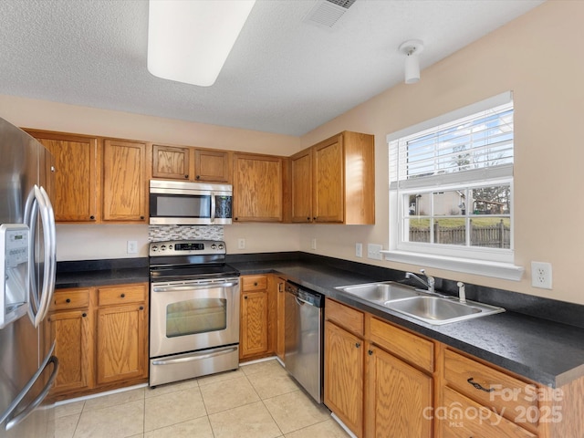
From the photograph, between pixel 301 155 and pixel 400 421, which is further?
pixel 301 155

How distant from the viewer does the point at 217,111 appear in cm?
297

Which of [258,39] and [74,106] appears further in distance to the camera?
[74,106]

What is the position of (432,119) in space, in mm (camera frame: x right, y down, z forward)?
(968, -680, 2080)

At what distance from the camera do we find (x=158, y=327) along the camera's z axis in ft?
8.25

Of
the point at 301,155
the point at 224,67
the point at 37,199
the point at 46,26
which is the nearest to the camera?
the point at 37,199

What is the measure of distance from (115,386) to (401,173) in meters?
2.87

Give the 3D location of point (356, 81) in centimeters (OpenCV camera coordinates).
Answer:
(49, -105, 232)

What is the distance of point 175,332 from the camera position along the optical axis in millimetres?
2584

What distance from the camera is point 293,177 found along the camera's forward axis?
3318 millimetres

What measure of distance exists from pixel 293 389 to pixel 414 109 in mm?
2389

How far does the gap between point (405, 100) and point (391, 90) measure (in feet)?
0.61

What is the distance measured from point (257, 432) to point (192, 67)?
7.58 ft

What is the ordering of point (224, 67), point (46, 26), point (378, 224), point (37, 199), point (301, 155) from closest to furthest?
point (37, 199) → point (46, 26) → point (224, 67) → point (378, 224) → point (301, 155)

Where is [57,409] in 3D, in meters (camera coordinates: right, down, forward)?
(-1.74, 1.41, 2.24)

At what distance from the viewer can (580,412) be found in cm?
108

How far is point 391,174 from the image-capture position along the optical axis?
2.44 meters

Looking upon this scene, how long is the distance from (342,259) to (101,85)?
254 centimetres

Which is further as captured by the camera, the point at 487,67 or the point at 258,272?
the point at 258,272

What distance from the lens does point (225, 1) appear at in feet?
3.93

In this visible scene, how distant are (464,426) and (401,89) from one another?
7.02 feet

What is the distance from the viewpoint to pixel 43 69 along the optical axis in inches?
84.3

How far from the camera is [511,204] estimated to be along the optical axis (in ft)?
5.54
